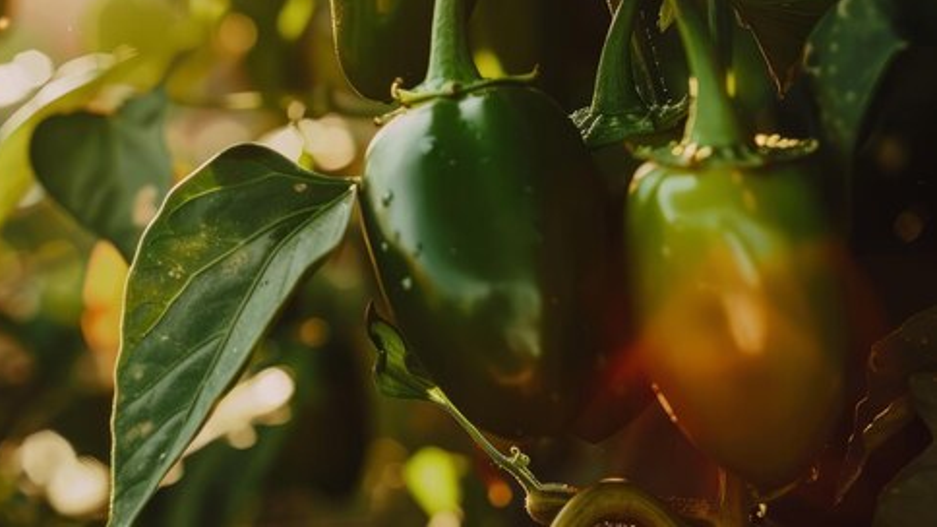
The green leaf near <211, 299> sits 35.8cm from the camera.
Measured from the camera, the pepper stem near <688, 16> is 33.5cm away.
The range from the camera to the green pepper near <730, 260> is 32.8cm.
